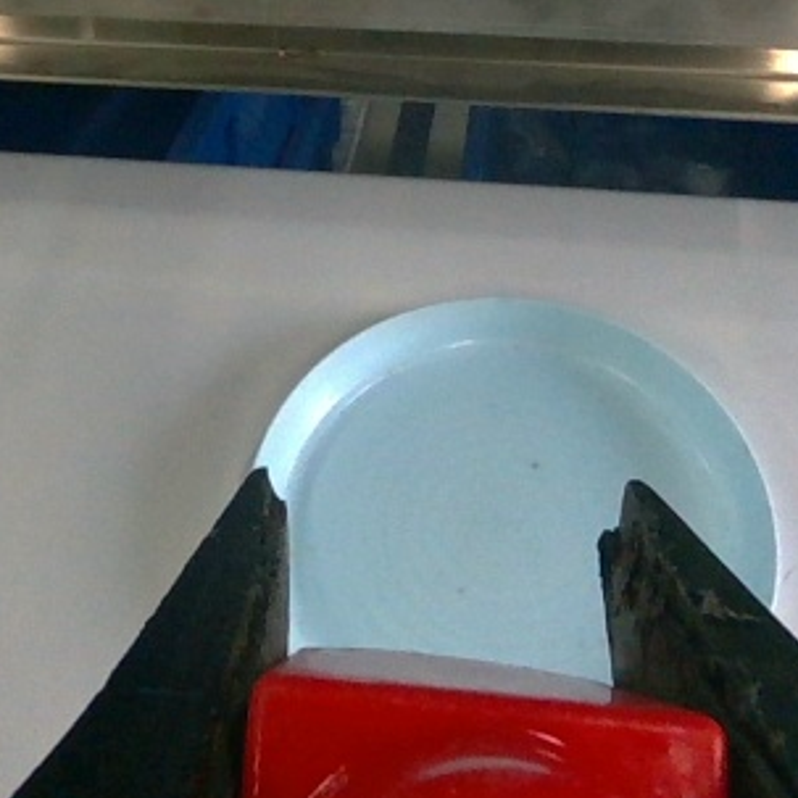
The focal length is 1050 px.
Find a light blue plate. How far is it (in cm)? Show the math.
Location: (454, 456)
Endpoints: (259, 457), (770, 513)
Size in the image = sqrt((770 - 259)^2 + (513 - 457)^2) = 514 px
Real size ≈ 18.4 cm
Distance = focal length * real size / size in the image = 1050 * 18.4 / 514 = 37.6 cm
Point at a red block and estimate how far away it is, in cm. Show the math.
Location: (396, 762)
Endpoints: (246, 765), (725, 765)
Size in the image = 725 - 246 = 479 px
Real size ≈ 3.3 cm
Distance = focal length * real size / size in the image = 1050 * 3.3 / 479 = 7.2 cm
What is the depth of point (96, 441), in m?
0.42
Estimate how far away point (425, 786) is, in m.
0.07
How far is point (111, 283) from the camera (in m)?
0.48
